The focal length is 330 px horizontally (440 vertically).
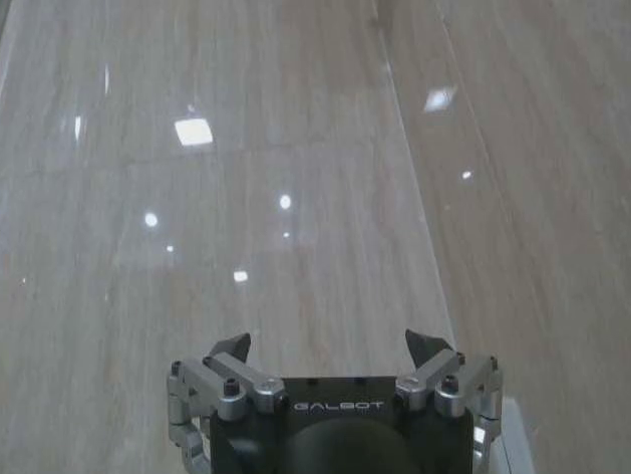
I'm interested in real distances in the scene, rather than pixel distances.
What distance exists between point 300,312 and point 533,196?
1.399ft

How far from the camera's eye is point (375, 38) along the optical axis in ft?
2.978

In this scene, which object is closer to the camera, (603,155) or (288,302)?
(603,155)

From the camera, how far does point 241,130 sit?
79.5 centimetres

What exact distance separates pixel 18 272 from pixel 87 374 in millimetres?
247

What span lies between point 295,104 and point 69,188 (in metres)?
0.541

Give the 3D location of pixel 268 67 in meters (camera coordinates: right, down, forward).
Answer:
(-0.123, -0.333, 0.856)

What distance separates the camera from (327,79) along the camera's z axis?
2.803ft

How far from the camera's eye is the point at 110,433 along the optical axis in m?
0.564

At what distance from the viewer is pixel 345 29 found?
35.80 inches

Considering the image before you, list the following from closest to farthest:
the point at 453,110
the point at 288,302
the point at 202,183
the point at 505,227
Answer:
the point at 505,227, the point at 453,110, the point at 288,302, the point at 202,183

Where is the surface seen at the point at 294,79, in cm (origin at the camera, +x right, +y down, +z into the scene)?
(-5.4, -30.7, 85.0)

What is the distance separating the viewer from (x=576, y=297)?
0.364 meters

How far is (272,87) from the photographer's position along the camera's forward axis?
2.746 feet

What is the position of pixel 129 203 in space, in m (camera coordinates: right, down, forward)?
(-0.419, -0.057, 0.730)

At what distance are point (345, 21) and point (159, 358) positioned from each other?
79.9 cm

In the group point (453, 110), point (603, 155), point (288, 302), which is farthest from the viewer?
point (288, 302)

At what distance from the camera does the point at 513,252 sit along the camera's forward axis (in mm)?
463

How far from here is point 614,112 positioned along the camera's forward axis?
313 mm

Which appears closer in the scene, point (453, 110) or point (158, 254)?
point (453, 110)

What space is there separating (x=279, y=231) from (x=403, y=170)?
1.053 ft

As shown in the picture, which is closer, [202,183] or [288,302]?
[288,302]

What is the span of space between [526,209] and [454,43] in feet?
0.894
